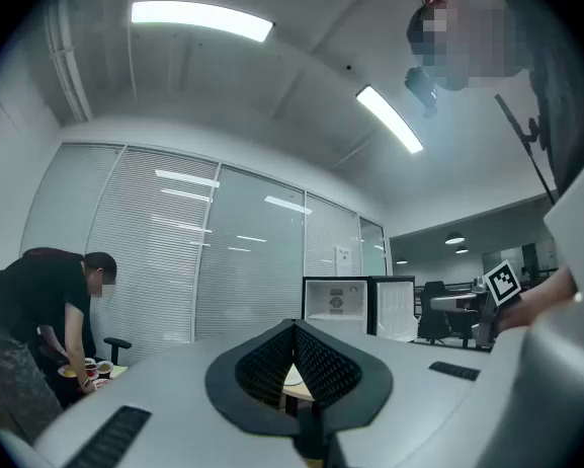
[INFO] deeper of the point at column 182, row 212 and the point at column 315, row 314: the point at column 182, row 212
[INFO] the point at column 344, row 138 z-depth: 2.45 metres
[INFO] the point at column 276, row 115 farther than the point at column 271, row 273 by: 0.66 metres
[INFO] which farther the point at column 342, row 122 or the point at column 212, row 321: the point at column 342, row 122
